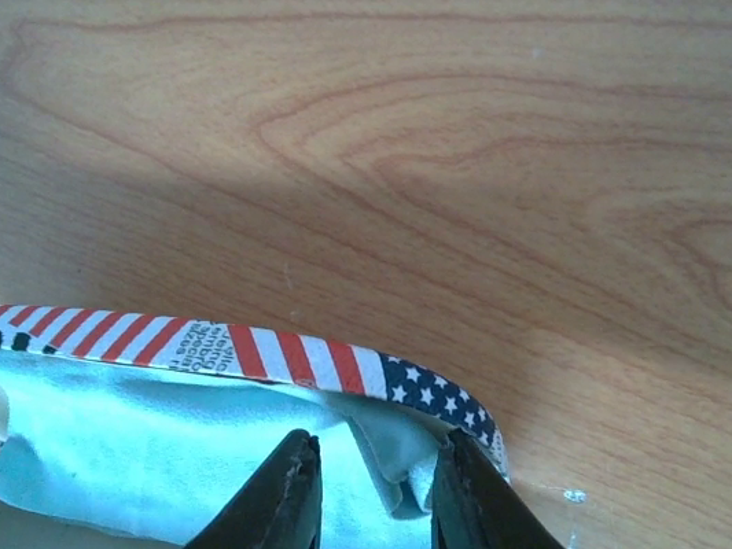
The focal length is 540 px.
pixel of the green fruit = Not found
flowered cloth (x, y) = Not in view
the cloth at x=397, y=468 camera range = 10.7 cm
